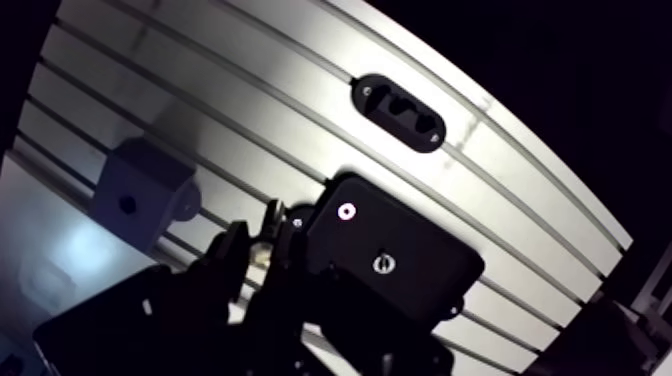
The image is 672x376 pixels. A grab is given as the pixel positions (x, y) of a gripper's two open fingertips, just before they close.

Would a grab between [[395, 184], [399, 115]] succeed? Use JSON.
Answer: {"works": false, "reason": "finger_hits_object"}

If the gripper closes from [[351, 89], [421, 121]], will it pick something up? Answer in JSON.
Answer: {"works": false, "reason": "finger_hits_object"}

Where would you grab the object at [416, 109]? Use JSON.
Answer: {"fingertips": [[390, 157], [426, 83]]}

